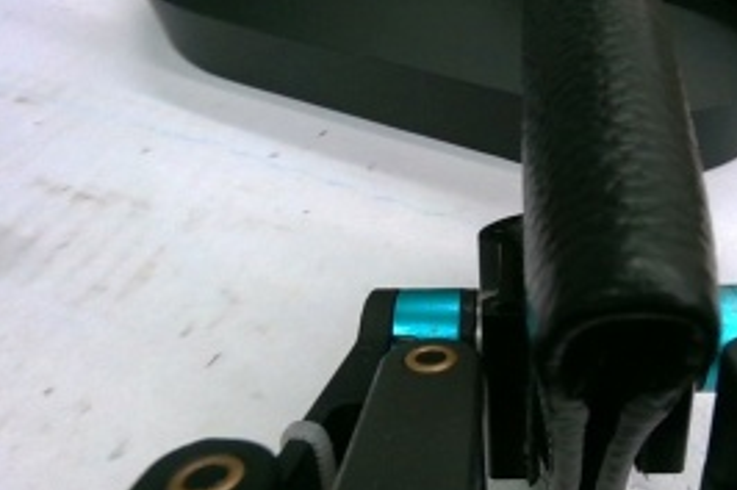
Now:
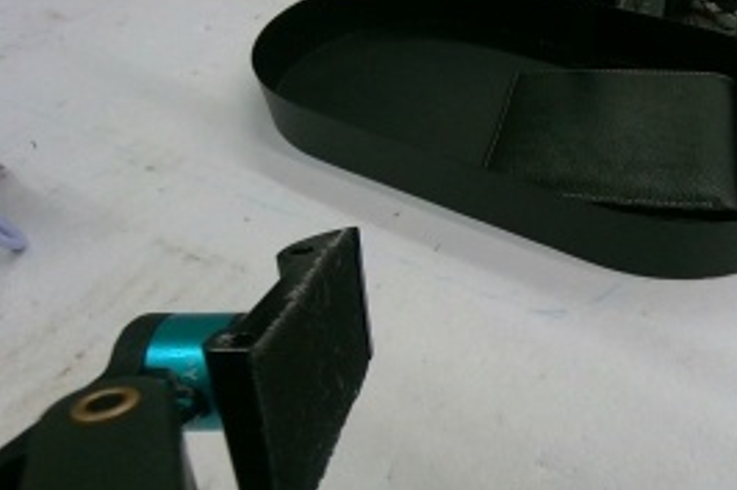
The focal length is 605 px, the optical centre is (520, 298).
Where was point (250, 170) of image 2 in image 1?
[145, 95]
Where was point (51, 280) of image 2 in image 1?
out of view
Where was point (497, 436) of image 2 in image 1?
hidden
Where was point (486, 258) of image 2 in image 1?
[427, 174]
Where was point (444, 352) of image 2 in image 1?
[387, 279]
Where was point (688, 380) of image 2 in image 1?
hidden
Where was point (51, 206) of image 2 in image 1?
out of view
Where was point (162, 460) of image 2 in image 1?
on the gripper
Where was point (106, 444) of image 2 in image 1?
on the gripper
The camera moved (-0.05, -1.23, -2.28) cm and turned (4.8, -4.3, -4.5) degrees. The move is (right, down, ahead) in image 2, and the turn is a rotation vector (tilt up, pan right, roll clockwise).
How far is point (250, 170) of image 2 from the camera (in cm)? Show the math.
In image 1: (145, 95)
Lens distortion: small
Without the rotation = (145, 95) rotated by (-4.8, 4.3, 4.5) degrees = (227, 132)
Parallax in y = 132 - 170 = -38 px
Pixels from centre = 132 - 298 = -166 px
Depth = (focal length * move down - pixels from centre * move ahead) / parallax = (605 * (-1.23) - (-166) * (-2.28)) / (-38) = (-744.15 - 378.48) / (-38) = -1122.63 / (-38) = 29.5 cm
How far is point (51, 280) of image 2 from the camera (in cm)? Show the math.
In image 1: out of view, so can't triangulate
Depth by eye ≈ 24.1 cm
